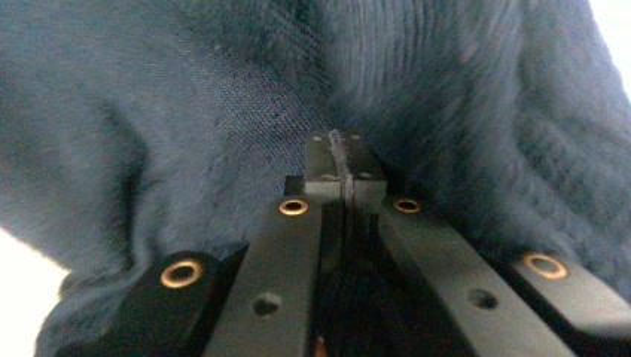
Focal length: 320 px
<question>How far off is point <9, 197> from whoever took this picture? In inches, please. Leave out the unit.</question>
<answer>4.9</answer>
<question>How far off is point <75, 241> from whoever took this picture? In inches, please. Leave out the unit.</question>
<answer>5.4</answer>
<question>How far off is point <78, 40> from whoever took this picture? In inches, please. Leave out the unit.</question>
<answer>4.6</answer>
<question>How far off is point <262, 155> from whoever took this picture? In inches, please. Leave out the unit.</question>
<answer>4.9</answer>
<question>How far off is the dark cloth at <223, 134> from whoever took this picture? In inches, please. Leave out the unit.</question>
<answer>4.8</answer>
<question>How far off is point <159, 197> from whoever took this picture? In inches, please. Leave out the unit.</question>
<answer>5.5</answer>
<question>I need to know: is point <219, 182> over 10 inches from the camera?</question>
<answer>No</answer>
<question>distance the dark cloth at <223, 134> and point <219, 182>
In inches, please. Leave out the unit.</question>
<answer>0.8</answer>
